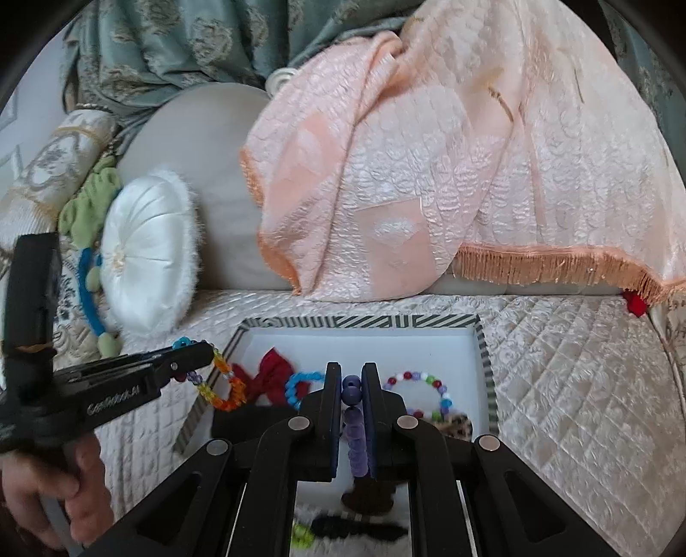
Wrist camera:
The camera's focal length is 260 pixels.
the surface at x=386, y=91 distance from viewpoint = 29.9 centimeters
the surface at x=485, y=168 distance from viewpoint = 25.1 centimeters
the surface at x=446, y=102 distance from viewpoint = 26.1 centimeters
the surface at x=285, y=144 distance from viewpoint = 34.6 centimeters
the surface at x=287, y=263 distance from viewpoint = 44.8 centimeters
